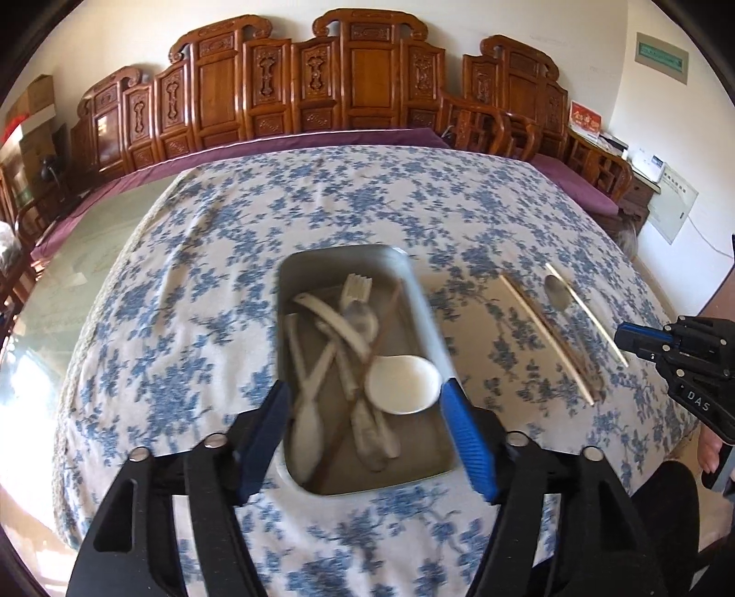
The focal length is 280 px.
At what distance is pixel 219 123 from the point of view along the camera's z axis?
0.952 meters

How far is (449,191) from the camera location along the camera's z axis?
0.471 metres

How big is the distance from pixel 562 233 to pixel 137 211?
0.866 m

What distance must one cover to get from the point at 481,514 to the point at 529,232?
1.392 ft

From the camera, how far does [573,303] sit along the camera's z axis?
310mm

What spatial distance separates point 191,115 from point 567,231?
150.4cm

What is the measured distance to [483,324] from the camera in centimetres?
28.2

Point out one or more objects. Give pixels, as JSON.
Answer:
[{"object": "tray", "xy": [294, 473]}]

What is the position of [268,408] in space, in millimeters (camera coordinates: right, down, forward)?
(-37, 36, 99)

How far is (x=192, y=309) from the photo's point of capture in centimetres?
27.8

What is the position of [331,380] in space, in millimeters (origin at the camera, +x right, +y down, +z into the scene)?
(-30, 58, 235)

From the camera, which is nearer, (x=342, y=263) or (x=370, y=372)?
(x=370, y=372)

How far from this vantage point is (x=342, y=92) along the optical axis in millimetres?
970

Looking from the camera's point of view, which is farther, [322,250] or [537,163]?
[537,163]

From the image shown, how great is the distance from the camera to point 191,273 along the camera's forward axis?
31.5 centimetres

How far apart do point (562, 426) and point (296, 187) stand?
51.7 cm

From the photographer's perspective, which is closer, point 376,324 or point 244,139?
point 376,324

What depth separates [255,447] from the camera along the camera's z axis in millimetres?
79
